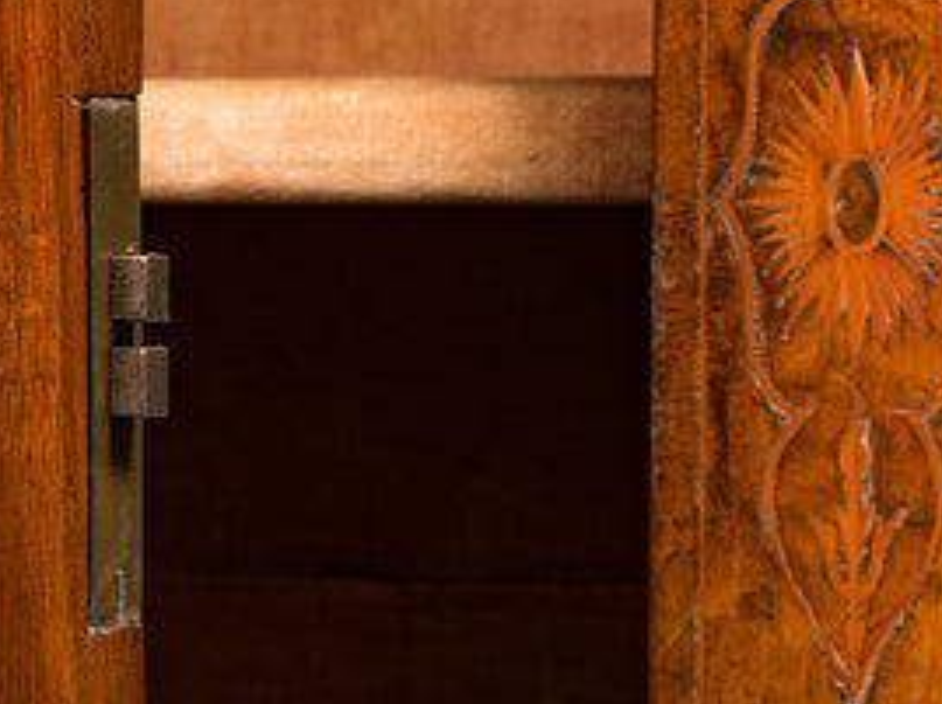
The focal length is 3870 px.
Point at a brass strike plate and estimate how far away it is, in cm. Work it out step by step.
Location: (120, 359)
Edge pixels: (120, 99), (120, 625)
Span in pixels = 625 - 99 = 526 px
Real span ≈ 7.0 cm
Distance from the camera = focal length * real span / span in pixels = 3870 * 7.0 / 526 = 51.5 cm
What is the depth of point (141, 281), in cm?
51.4
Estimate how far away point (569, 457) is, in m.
0.730
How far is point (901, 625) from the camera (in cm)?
52.4
